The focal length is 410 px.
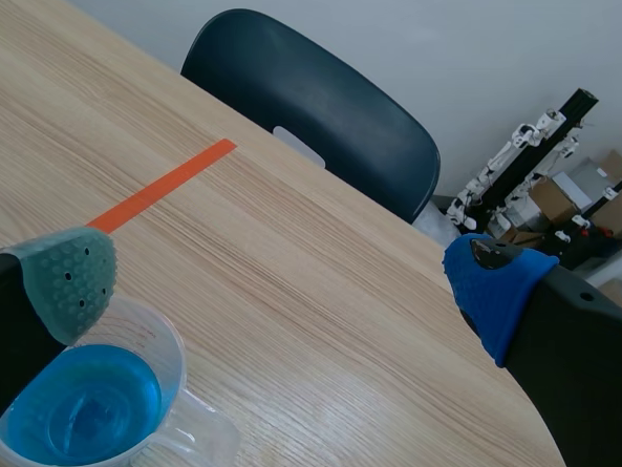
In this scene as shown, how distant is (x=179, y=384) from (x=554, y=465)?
37.9 cm

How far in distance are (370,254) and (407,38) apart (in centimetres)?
100.8

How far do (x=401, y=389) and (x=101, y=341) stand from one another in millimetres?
258

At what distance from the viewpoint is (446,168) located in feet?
5.755

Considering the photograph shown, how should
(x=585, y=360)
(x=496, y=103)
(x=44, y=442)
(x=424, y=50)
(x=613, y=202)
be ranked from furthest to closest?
(x=613, y=202) > (x=496, y=103) > (x=424, y=50) > (x=44, y=442) > (x=585, y=360)

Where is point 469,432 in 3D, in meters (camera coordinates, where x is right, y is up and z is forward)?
(0.148, -0.186, 0.376)

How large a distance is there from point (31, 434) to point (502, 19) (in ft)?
4.886

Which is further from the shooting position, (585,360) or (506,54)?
(506,54)

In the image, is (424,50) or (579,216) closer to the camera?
(424,50)

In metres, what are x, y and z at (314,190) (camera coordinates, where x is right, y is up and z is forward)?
(0.004, 0.054, 0.519)

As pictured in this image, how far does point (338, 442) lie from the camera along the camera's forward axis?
324mm

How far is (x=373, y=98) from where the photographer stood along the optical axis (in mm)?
620

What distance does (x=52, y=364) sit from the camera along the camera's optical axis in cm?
25.6

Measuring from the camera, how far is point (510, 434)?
392mm

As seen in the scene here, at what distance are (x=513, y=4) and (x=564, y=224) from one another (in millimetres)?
1086

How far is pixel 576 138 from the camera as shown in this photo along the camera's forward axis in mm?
1655

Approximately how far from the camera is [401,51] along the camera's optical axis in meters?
1.276

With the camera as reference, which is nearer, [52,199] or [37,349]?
[37,349]

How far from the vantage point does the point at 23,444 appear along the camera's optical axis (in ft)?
0.759

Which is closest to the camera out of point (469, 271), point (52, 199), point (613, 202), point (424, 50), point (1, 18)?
point (469, 271)

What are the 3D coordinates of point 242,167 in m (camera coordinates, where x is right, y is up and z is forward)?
(-0.081, 0.079, 0.496)

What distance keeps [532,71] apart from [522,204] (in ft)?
2.402

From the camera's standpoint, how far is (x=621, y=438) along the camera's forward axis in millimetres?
65
